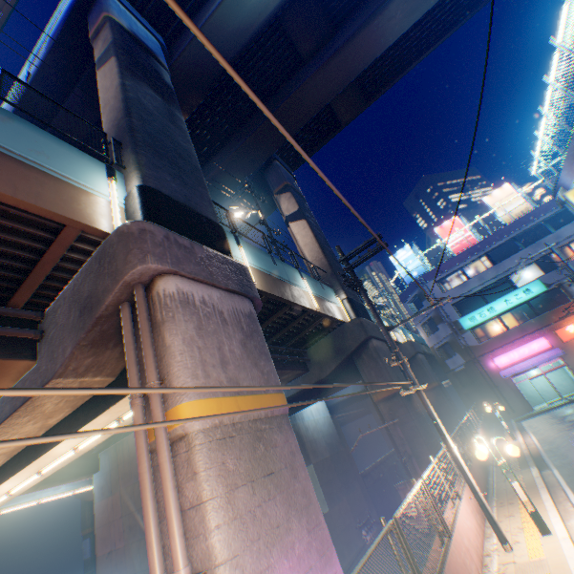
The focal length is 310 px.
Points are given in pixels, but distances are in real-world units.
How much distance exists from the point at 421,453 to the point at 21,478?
54.5 feet

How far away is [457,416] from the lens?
1070 inches

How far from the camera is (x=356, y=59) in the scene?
20.8 m

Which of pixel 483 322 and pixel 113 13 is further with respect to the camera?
pixel 483 322

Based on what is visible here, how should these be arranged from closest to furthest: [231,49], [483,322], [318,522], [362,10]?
[318,522] < [231,49] < [362,10] < [483,322]

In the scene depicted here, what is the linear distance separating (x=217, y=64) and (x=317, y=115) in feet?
31.7

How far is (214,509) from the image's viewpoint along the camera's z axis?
15.2 ft

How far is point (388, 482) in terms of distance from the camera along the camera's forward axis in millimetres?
35672

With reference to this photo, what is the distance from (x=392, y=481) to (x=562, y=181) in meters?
34.9

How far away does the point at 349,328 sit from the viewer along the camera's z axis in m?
18.0

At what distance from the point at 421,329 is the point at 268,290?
28.8m

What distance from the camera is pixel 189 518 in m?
4.69

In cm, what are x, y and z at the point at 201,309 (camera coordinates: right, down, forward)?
(-192, 52, 682)

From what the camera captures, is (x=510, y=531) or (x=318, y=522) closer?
(x=318, y=522)

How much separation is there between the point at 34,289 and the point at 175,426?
5.28 metres

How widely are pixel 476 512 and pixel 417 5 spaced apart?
2667 cm

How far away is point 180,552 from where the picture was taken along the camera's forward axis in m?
4.24

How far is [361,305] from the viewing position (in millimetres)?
20638

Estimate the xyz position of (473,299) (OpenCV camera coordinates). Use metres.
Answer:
(19.37, 1.32, 31.92)

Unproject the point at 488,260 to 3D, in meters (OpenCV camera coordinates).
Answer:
(21.00, -2.75, 32.03)

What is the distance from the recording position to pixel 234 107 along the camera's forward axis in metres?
22.1

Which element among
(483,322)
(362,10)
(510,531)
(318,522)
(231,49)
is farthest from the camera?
(483,322)

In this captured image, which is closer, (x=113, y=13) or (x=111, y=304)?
(x=111, y=304)
